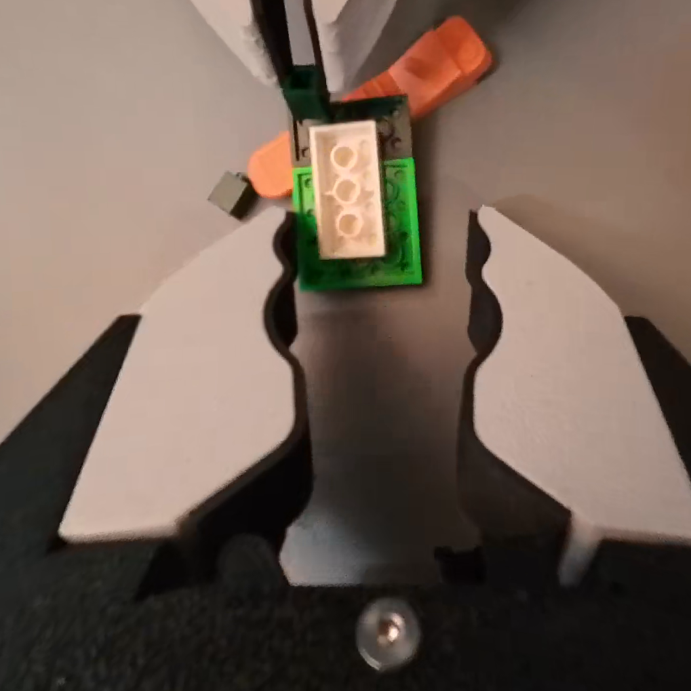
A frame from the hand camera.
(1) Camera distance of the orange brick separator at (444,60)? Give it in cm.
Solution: 13.5
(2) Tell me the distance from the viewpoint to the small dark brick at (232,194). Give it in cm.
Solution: 14.6
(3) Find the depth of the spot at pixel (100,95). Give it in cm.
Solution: 16.3
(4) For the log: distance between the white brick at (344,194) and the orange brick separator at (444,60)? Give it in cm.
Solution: 4.7
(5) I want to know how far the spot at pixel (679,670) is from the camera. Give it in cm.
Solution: 5.1
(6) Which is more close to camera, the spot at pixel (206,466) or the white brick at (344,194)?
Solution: spot at pixel (206,466)
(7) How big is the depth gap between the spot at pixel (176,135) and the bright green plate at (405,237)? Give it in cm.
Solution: 2.1
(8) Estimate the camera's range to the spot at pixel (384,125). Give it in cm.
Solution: 13.5
